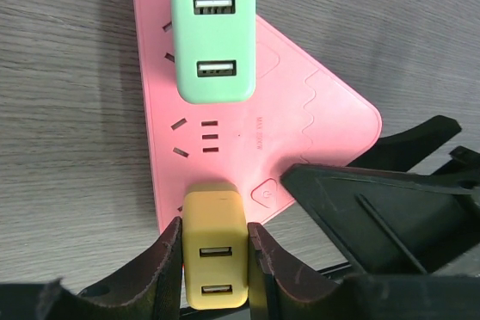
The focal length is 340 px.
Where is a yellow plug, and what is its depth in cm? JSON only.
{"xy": [214, 236], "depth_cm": 12.8}
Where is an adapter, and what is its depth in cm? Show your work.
Location: (212, 8)
Edge pixels: (174, 40), (255, 40)
Size in the image = 255 − 174 = 81 px
Physical size ≈ 2.7 cm
Distance from the camera = focal length × physical size / size in the image = 340 × 2.7 / 81 = 11.3 cm
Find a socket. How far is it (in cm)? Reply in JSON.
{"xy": [303, 115], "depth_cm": 16.0}
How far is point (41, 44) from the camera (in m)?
0.147
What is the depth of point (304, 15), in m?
0.213
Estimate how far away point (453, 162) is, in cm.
21.4
